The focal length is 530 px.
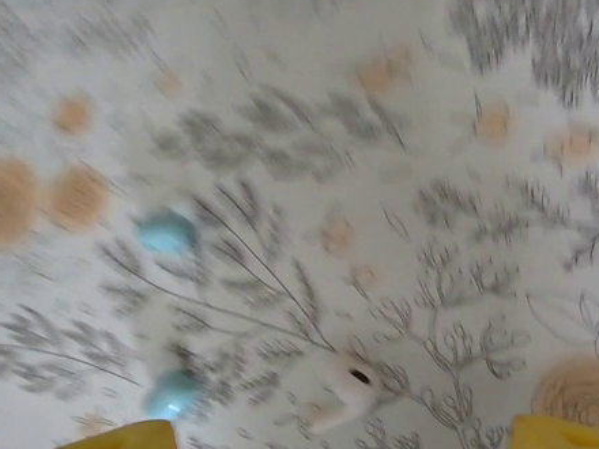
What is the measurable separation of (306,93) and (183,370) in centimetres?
12.1

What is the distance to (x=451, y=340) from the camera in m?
0.182

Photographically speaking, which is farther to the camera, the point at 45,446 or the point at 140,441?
the point at 45,446

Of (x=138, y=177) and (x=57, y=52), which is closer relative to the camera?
(x=138, y=177)

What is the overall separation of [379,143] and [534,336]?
8.8 cm

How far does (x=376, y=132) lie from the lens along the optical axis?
0.200 metres

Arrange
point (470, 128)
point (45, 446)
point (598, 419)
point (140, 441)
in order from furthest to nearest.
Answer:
1. point (45, 446)
2. point (470, 128)
3. point (598, 419)
4. point (140, 441)

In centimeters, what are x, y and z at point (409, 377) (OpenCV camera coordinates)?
(3.9, 5.4, 18.5)

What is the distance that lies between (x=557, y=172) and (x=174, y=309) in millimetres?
154

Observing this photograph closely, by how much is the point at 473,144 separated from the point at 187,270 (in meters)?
0.121

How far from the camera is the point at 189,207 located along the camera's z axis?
0.726ft

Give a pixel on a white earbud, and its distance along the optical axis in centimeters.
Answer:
(345,392), 19.2 centimeters

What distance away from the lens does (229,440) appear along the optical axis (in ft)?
0.668

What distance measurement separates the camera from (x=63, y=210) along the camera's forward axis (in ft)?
0.792

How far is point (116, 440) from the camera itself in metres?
0.084

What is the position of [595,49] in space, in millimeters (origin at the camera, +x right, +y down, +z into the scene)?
(103, -61, 179)

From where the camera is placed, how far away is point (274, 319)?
204 millimetres

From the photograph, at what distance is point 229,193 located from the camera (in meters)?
0.216
